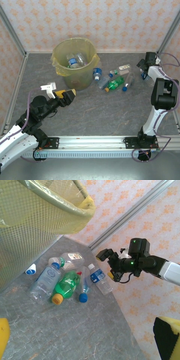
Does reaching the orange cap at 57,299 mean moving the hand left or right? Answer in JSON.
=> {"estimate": "left"}
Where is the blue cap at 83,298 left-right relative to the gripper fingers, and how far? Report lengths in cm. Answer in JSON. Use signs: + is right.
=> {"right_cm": 1.0}
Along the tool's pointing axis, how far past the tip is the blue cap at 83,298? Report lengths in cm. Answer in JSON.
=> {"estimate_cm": 35.9}
